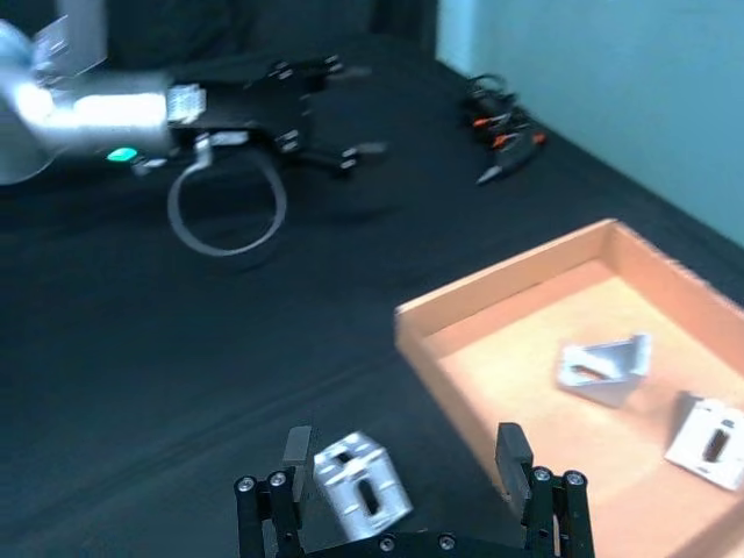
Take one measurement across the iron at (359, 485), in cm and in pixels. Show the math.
Actual size ≈ 3.8 cm
Endpoints: (329, 503), (393, 467)
Apparent size = sqrt((393 - 329)^2 + (503 - 467)^2) = 73 px
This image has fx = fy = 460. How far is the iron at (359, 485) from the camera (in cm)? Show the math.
Depth = focal length * actual size / apparent size = 460 * 3.8 / 73 = 23.9 cm
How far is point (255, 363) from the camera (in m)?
0.317
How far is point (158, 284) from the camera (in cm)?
36.6
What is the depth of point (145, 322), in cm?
34.1
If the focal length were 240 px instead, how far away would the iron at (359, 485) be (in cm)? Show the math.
Depth = focal length * actual size / apparent size = 240 * 3.8 / 73 = 12.5 cm
